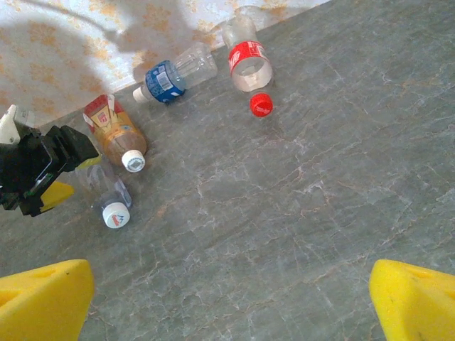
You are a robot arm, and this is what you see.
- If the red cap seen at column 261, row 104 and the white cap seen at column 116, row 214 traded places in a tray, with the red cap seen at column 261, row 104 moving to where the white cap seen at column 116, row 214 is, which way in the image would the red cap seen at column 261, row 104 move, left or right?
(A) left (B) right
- A
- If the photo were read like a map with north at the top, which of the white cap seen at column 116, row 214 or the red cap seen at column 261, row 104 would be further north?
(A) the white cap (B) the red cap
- B
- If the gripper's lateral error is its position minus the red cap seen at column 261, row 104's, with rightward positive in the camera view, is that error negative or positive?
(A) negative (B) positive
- A
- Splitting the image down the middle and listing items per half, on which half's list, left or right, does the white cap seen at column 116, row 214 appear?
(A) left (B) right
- A
